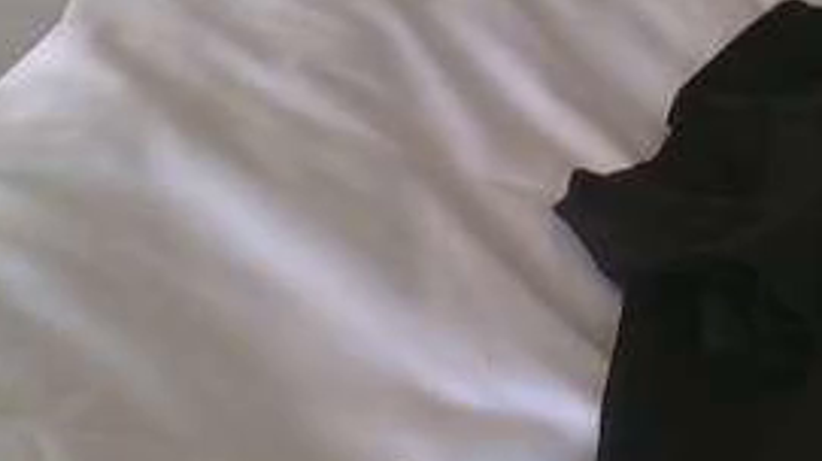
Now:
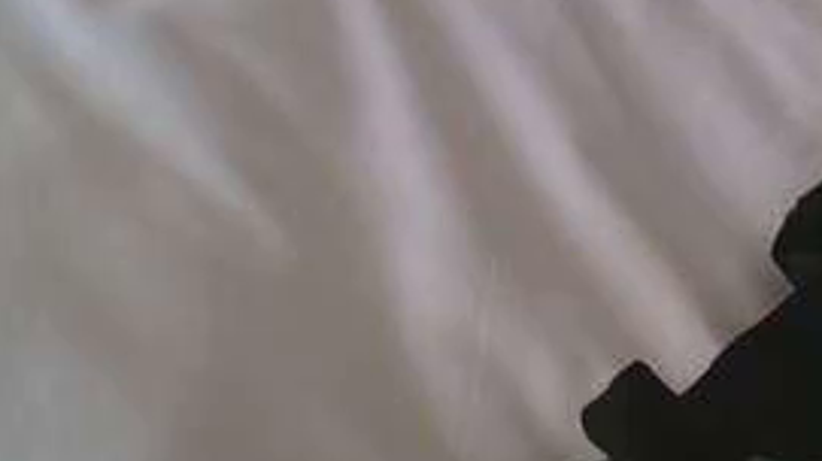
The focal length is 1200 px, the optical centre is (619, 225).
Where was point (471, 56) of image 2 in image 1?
[474, 51]
